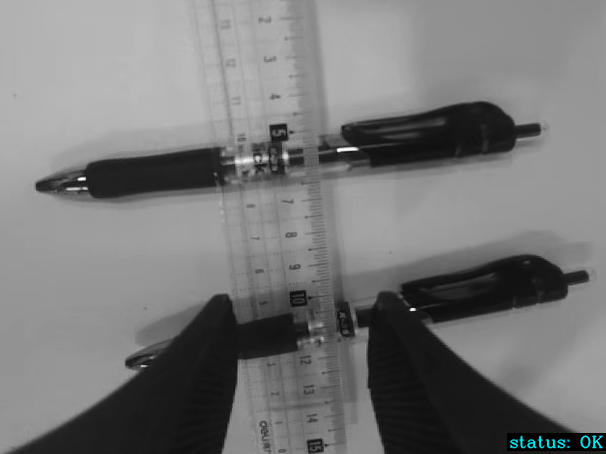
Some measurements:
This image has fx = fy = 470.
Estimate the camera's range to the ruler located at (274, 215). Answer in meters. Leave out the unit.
0.140
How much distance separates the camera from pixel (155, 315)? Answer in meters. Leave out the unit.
0.154
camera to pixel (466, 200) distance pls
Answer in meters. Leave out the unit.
0.150
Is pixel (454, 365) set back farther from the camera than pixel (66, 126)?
No.
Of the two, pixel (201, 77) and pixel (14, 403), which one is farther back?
pixel (14, 403)
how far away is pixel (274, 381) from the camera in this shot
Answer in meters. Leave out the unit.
0.155
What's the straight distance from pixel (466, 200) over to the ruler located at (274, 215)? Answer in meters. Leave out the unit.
0.061
